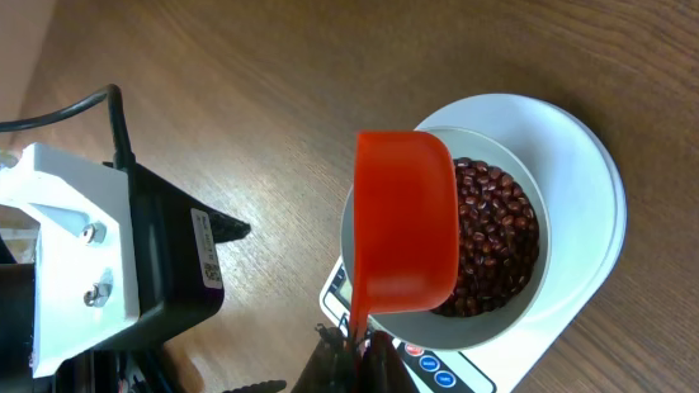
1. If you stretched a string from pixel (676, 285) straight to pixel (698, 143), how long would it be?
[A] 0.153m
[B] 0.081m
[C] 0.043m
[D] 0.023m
B
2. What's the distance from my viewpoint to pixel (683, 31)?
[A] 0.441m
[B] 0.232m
B
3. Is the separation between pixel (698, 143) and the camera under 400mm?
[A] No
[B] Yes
B
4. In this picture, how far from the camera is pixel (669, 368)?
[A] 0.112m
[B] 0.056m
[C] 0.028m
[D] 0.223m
D
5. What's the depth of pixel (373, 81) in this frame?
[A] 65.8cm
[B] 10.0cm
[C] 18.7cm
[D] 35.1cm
D
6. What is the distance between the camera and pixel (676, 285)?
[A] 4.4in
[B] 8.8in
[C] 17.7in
B
